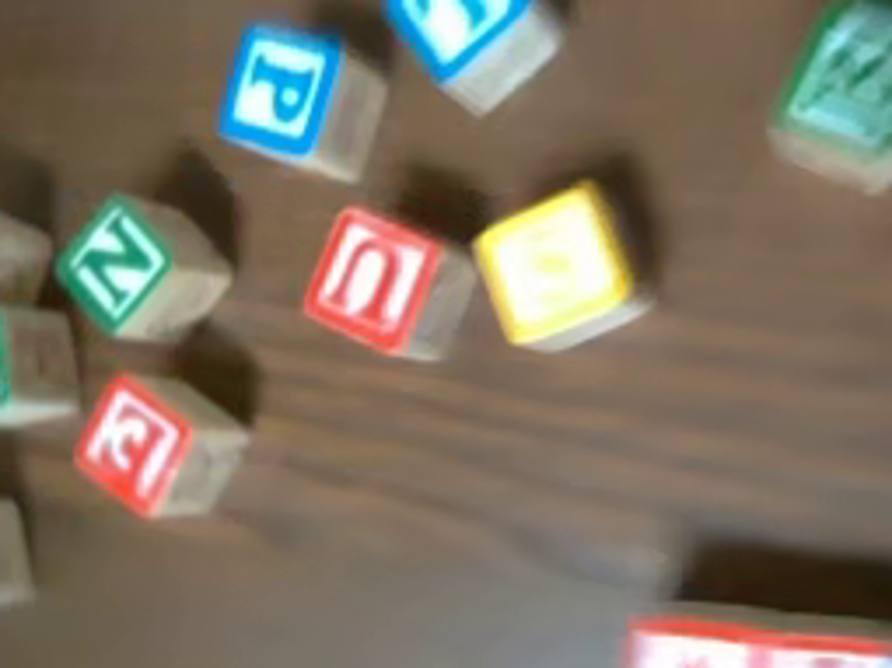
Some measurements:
Do you know how wide the block seen at x=397, y=281 is, in cm? -> Probably around 4.1cm.
please estimate depth for the block seen at x=397, y=281
I need it in cm. -> Depth: 29.2cm.
